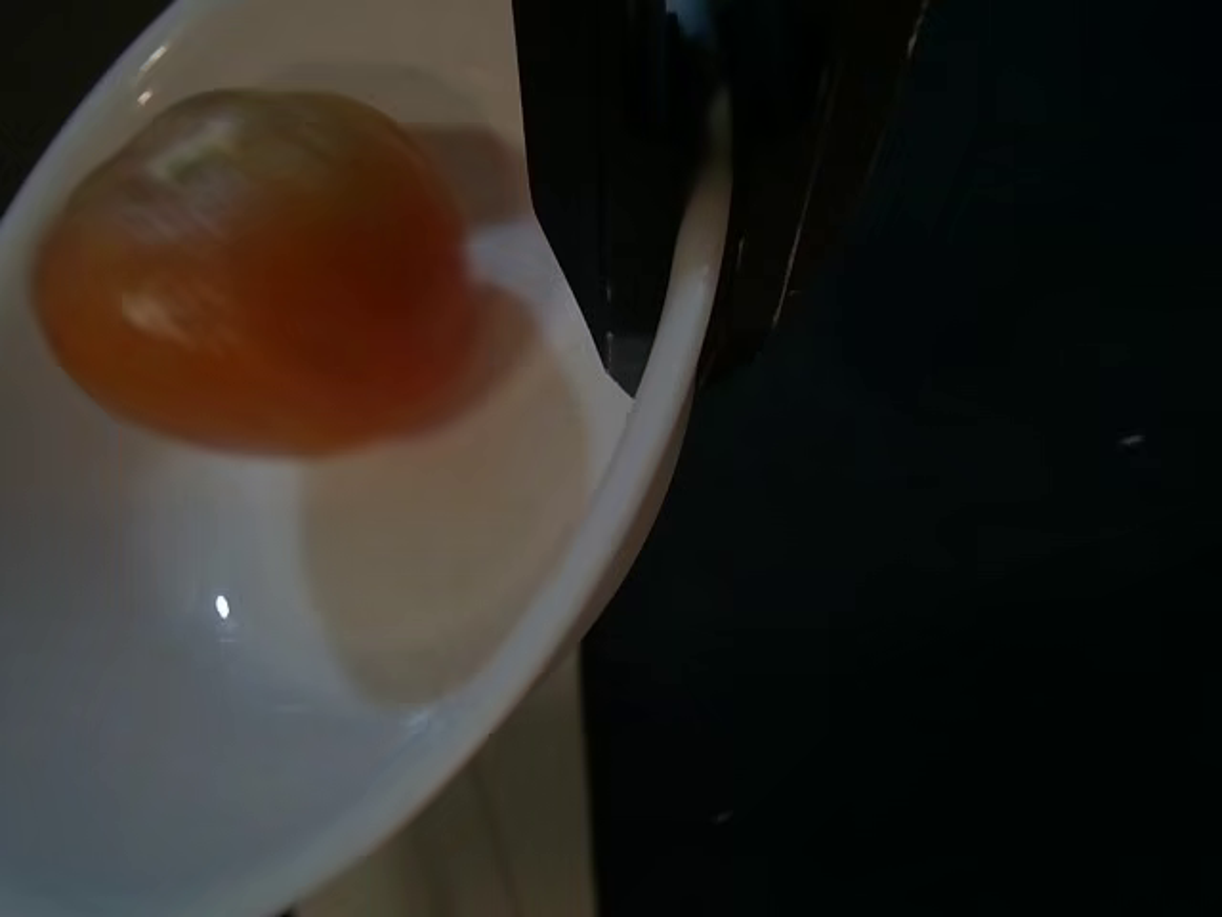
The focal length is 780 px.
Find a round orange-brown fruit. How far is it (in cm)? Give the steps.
Location: (258, 266)
Edges: (254, 90), (254, 449)
Size in pixels = 449 - 90 = 359 px
Real size ≈ 5.8 cm
Depth = focal length × real size / size in pixels = 780 × 5.8 / 359 = 12.6 cm
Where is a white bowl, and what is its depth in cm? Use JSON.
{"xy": [287, 688], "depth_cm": 13.9}
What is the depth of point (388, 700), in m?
0.129
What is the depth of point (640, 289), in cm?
7.4
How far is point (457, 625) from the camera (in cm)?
13.0
